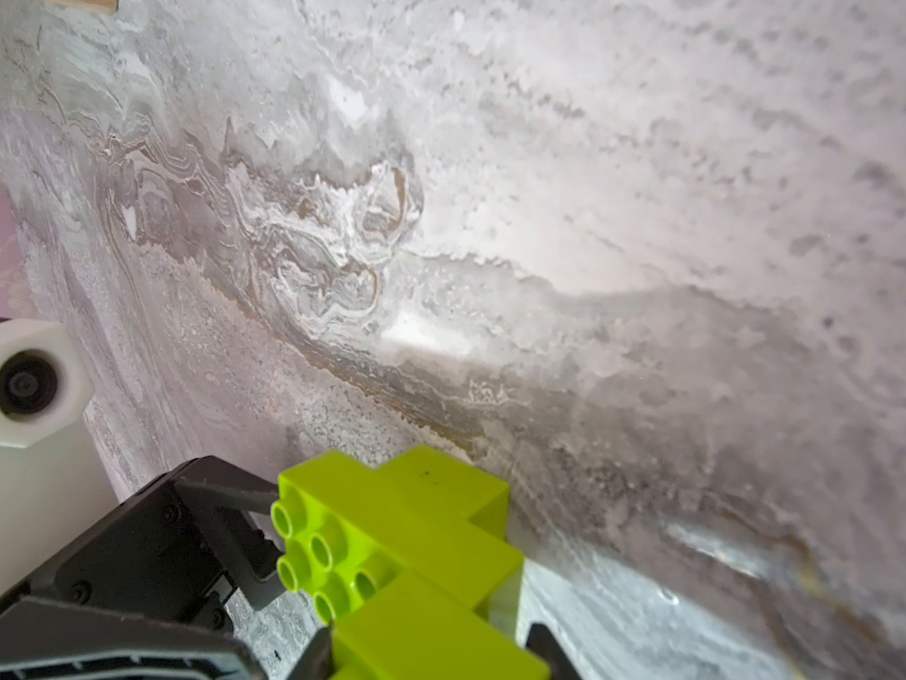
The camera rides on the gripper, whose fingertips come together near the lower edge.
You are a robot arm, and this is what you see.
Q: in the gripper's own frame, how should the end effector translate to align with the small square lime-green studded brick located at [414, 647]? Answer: left by 0.003 m, then up by 0.017 m
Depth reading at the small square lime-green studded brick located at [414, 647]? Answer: 0.077 m
